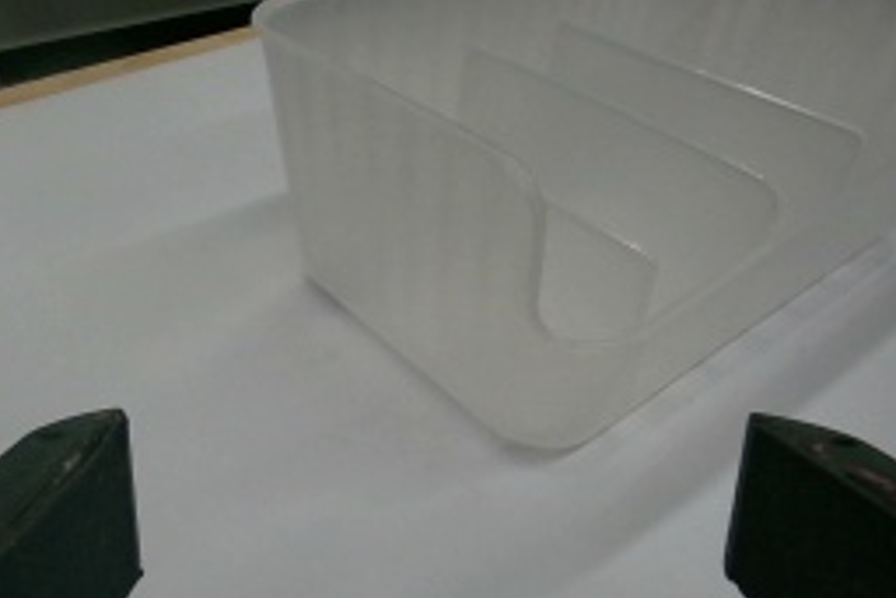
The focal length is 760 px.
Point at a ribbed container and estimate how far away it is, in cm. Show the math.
Location: (593, 162)
Edge pixels: (299, 218), (894, 218)
Apparent size = 894 - 299 = 595 px
Real size ≈ 21.4 cm
Depth = focal length * real size / apparent size = 760 * 21.4 / 595 = 27.3 cm
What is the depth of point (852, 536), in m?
0.077
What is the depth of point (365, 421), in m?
0.234
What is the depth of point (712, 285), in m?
0.196
